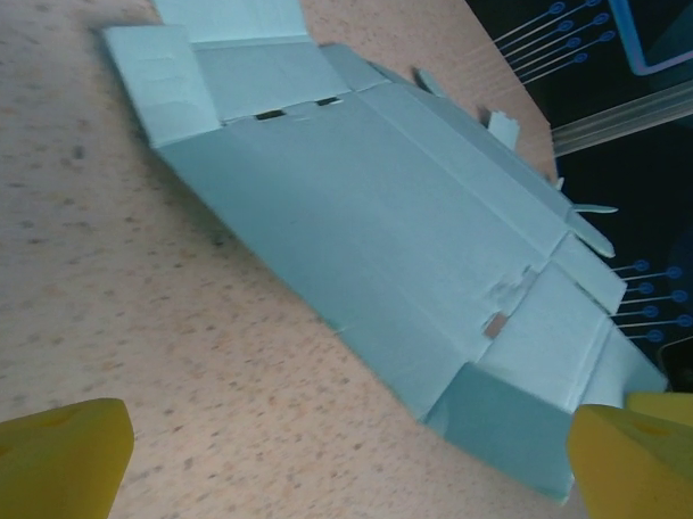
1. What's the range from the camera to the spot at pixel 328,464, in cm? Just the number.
23
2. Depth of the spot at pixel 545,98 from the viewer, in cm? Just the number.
73
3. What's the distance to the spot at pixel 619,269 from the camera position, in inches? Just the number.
28
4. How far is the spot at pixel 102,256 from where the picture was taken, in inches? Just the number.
6
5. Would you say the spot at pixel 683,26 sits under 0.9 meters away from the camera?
yes
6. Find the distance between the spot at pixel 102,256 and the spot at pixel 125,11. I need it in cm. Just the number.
11
